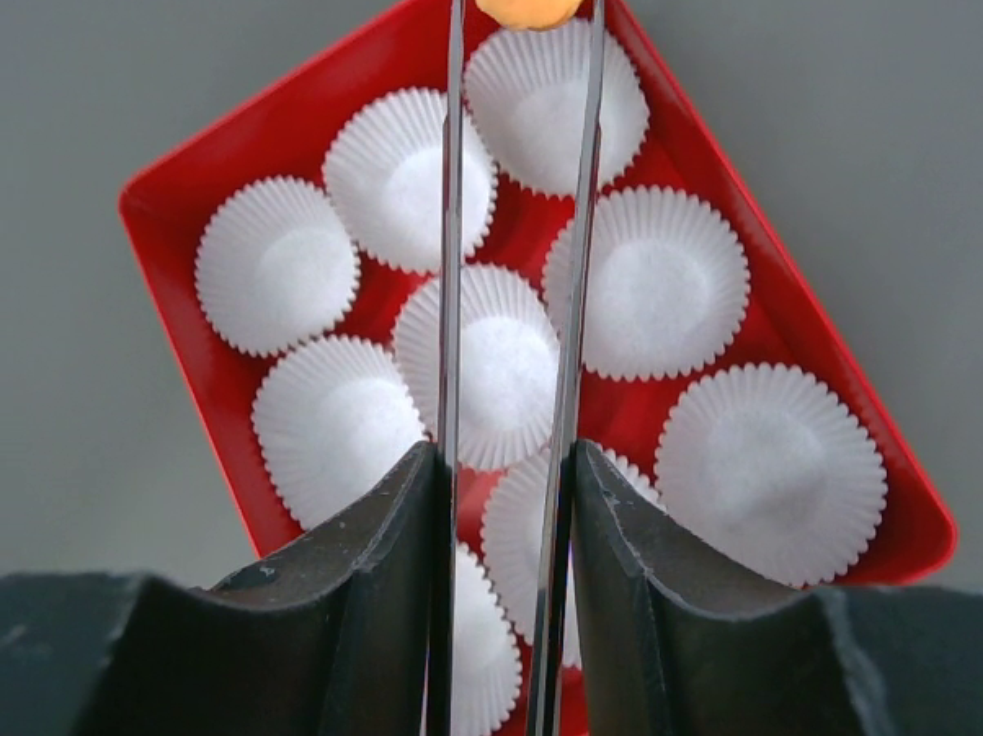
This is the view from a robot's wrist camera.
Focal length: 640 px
With the least rotation, the arm should get the paper cup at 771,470 off the edge of the image. Should the camera yaw right or left?
left
Which side border of the image, left or right, has more space between it and the red box at 281,134?
right
